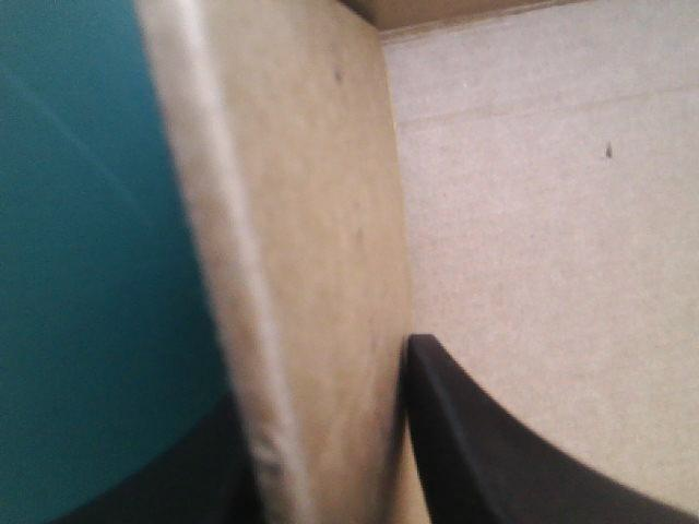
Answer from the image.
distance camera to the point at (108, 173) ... 140 millimetres
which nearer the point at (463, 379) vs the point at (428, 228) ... the point at (463, 379)
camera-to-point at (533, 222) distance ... 149 millimetres
